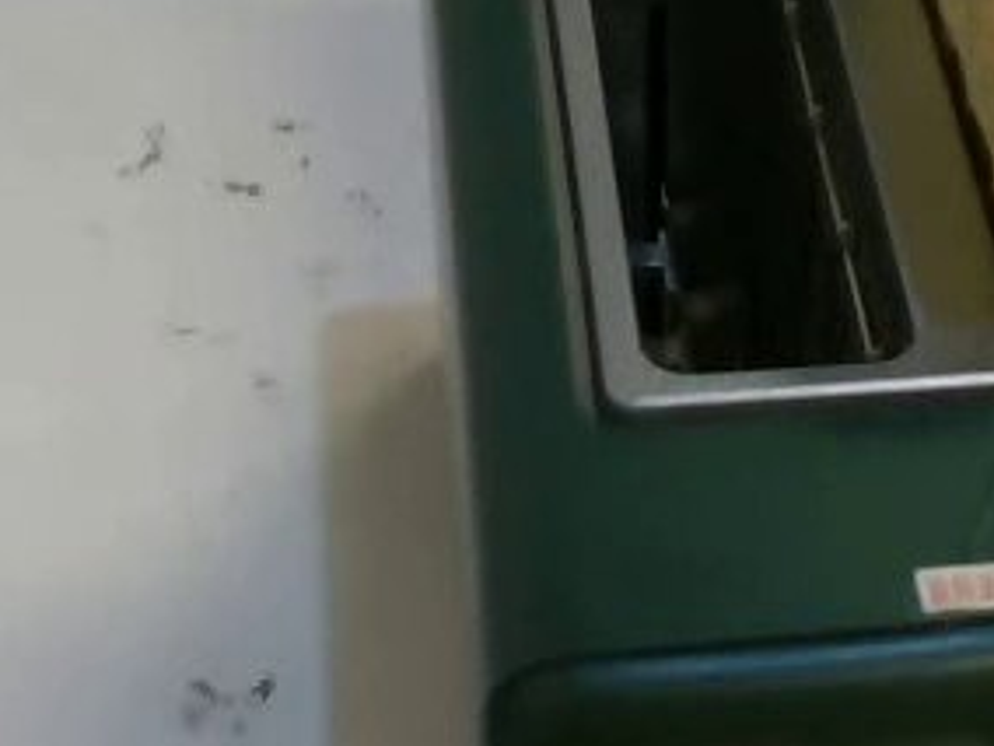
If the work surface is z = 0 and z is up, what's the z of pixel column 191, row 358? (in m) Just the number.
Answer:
0.000
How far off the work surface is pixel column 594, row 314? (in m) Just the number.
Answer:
0.168
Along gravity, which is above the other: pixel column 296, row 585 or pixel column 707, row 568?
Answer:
pixel column 707, row 568
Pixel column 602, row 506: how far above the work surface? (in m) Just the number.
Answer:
0.168
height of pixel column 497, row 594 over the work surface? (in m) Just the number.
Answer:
0.163
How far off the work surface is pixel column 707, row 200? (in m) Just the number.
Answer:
0.085
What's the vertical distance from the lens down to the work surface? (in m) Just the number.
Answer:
0.360
